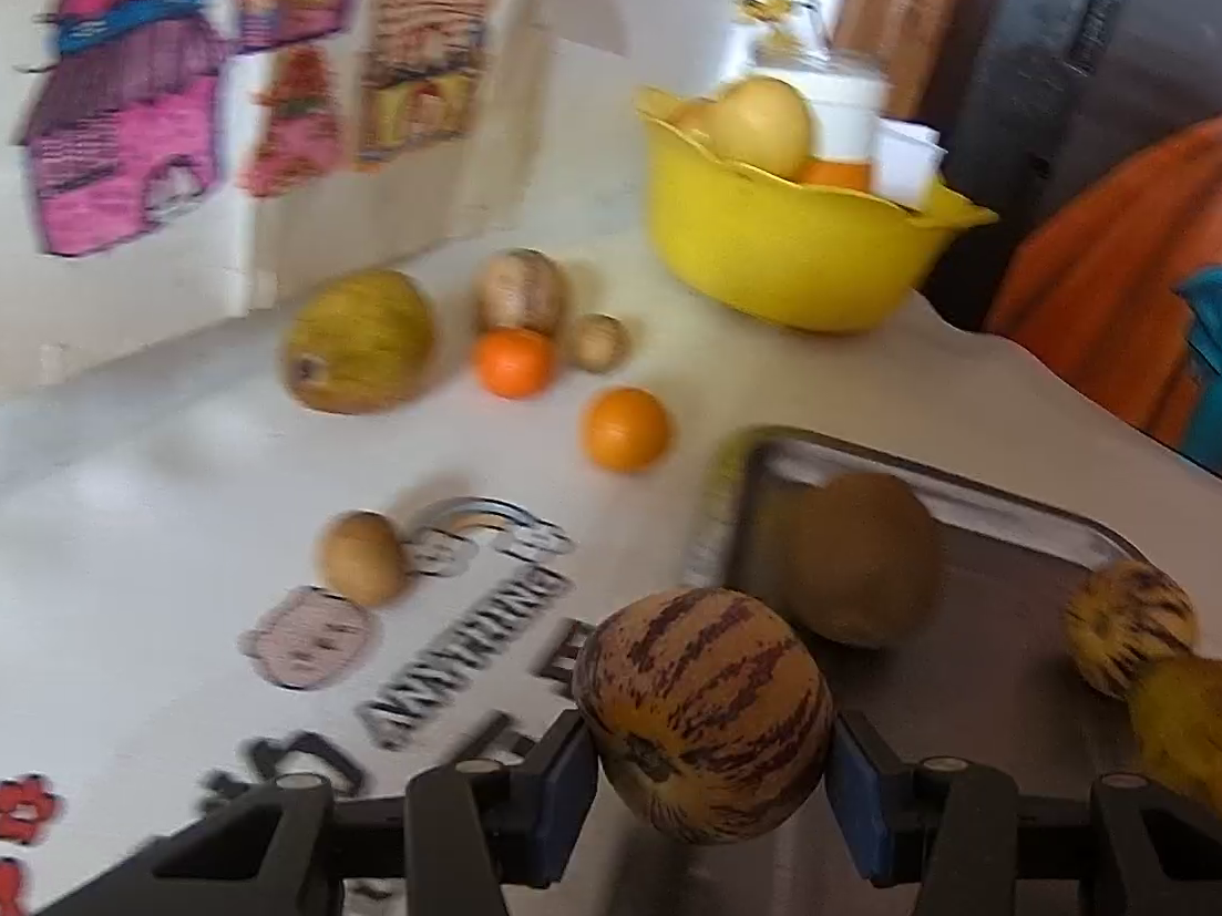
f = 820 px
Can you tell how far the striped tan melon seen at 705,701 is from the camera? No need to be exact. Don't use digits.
Five inches
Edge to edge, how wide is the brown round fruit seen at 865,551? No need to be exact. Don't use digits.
Two inches
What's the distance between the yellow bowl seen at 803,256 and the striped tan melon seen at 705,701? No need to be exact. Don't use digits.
Thirteen inches
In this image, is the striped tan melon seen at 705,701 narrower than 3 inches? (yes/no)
Yes
